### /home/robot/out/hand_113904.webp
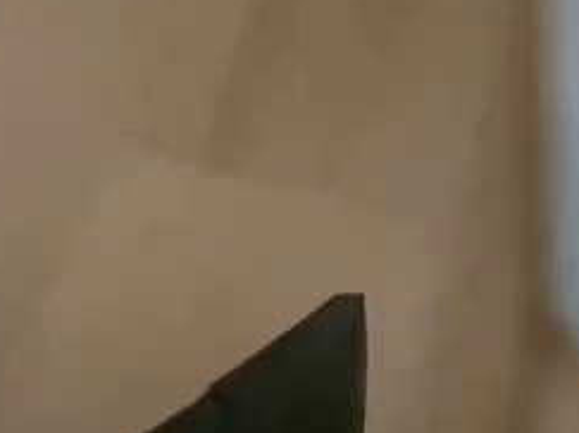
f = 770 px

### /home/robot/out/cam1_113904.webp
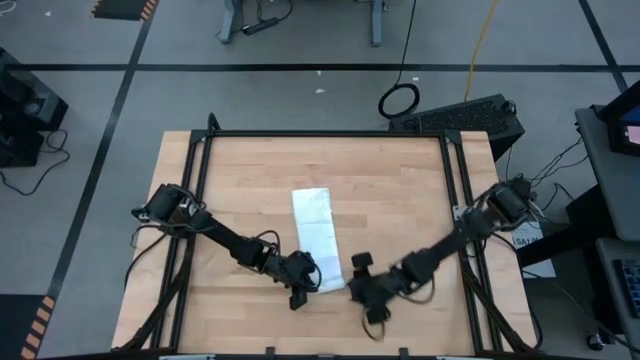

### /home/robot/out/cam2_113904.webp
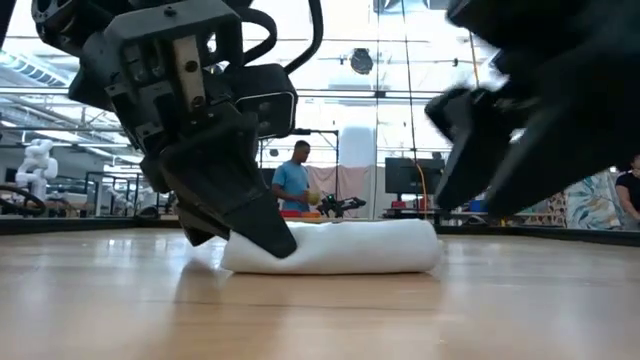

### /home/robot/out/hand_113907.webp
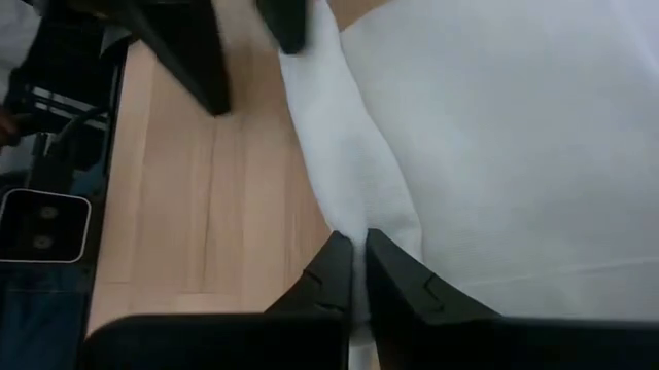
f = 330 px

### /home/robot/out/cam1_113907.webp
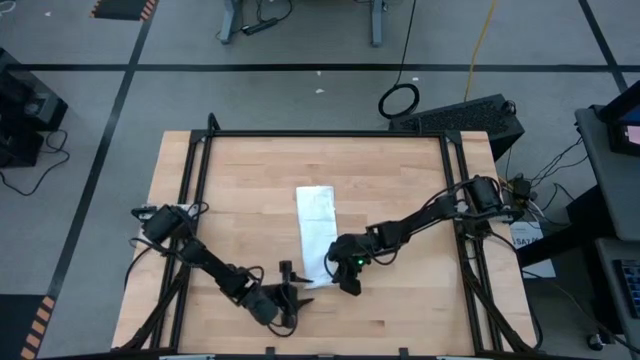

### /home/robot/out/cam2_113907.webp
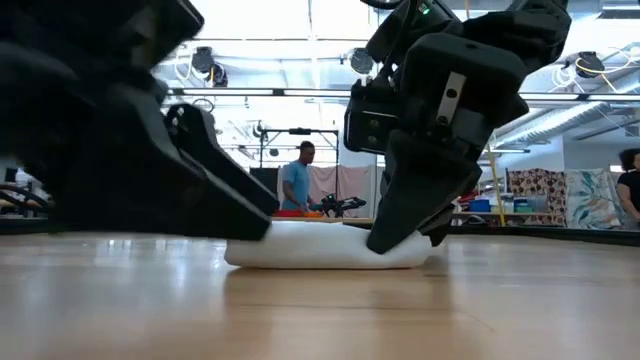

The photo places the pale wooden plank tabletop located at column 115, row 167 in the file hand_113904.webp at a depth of 15.7 cm.
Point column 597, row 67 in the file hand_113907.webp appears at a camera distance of 8.5 cm.
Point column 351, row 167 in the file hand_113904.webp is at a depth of 15.2 cm.
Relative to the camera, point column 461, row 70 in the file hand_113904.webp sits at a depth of 15.5 cm.
